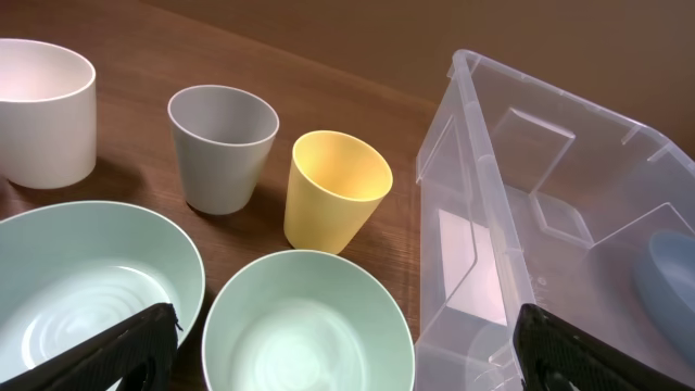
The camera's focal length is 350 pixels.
| viewer distance to the mint bowl @ [310, 325] | 0.247 m. |
| point [631, 87] depth from viewpoint | 0.577 m. |
| camera depth of point [590, 138] | 0.426 m. |
| relative depth point [563, 140] wrt point [474, 110] | 0.139 m. |
| lens-to-point [618, 79] distance | 0.570 m. |
